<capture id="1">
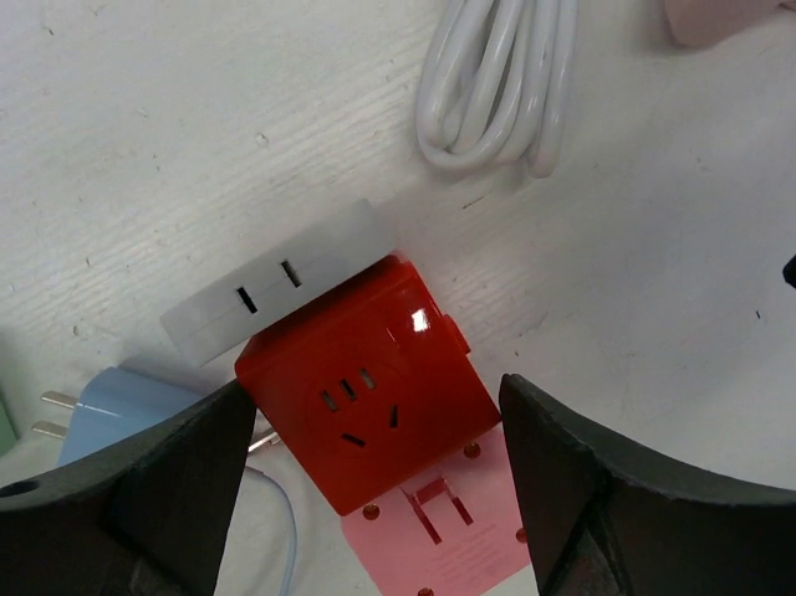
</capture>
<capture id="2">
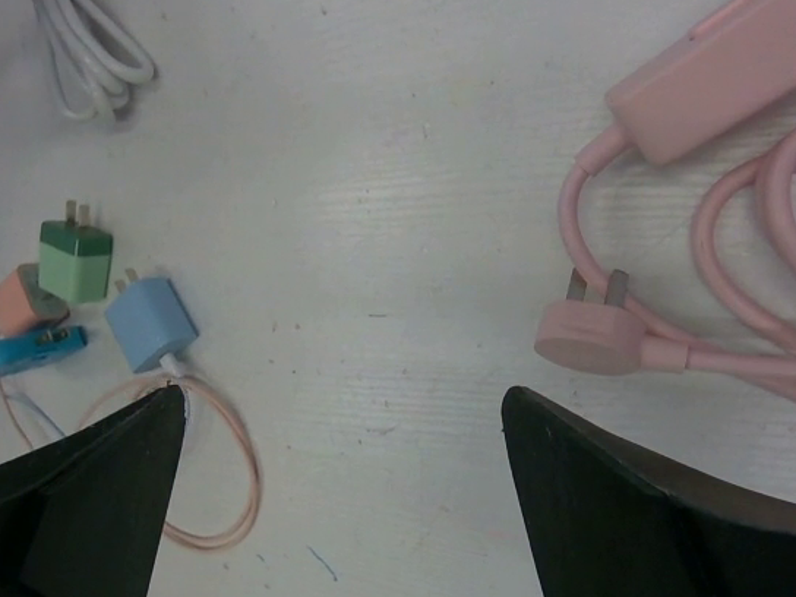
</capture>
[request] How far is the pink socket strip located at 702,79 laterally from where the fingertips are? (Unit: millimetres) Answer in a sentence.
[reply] The left-right offset of the pink socket strip located at 702,79 with respect to the end effector is 105 mm to the right.
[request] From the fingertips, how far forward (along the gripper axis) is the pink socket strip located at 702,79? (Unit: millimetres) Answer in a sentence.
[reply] For the fingertips to be even with the pink socket strip located at 702,79, the arm must advance 81 mm.
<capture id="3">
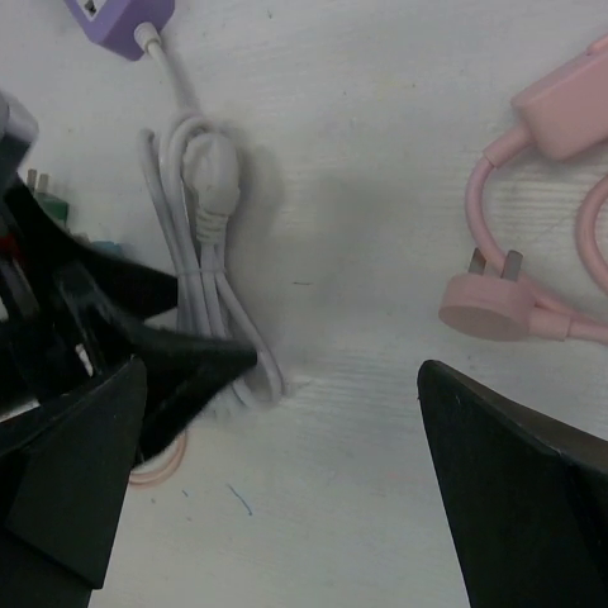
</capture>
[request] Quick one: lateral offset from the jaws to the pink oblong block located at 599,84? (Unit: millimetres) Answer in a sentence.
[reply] Measured sideways from the fingers, the position of the pink oblong block located at 599,84 is 109 mm to the right.
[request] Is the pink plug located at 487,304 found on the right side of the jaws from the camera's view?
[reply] Yes.
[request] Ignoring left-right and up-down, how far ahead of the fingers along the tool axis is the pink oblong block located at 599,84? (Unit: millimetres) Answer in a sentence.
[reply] The forward offset of the pink oblong block located at 599,84 from the gripper's fingertips along the approach axis is 86 mm.
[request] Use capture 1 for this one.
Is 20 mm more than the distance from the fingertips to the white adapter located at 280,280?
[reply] No.
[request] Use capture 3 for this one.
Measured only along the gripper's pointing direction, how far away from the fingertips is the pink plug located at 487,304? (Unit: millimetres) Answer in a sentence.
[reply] The approach depth from the fingertips to the pink plug located at 487,304 is about 46 mm.
